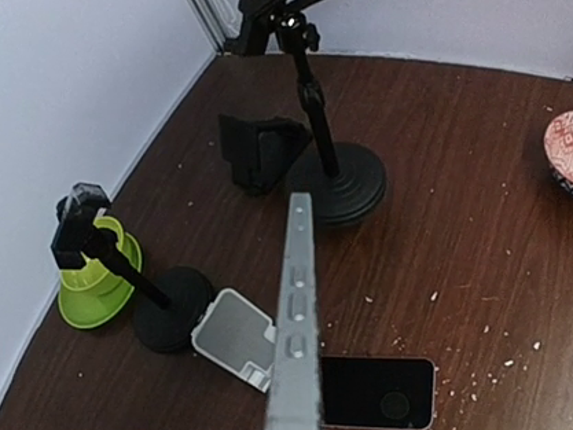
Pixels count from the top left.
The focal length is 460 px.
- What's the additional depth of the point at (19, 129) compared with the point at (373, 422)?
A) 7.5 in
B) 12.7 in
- A)
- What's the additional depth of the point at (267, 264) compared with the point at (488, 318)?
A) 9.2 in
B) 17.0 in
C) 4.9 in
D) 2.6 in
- C)
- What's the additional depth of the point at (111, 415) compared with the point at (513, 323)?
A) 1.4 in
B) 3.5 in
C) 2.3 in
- B)
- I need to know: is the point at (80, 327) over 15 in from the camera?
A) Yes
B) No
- A)
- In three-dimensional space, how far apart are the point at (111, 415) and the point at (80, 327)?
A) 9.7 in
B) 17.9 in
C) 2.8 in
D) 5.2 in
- D)
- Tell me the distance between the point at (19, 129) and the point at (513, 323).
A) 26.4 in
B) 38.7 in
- A)
